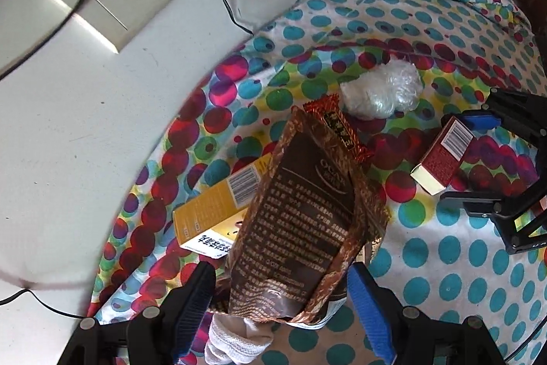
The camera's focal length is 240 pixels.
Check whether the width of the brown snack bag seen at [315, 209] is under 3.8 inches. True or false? True.
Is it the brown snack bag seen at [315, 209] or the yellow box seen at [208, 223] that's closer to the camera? The brown snack bag.
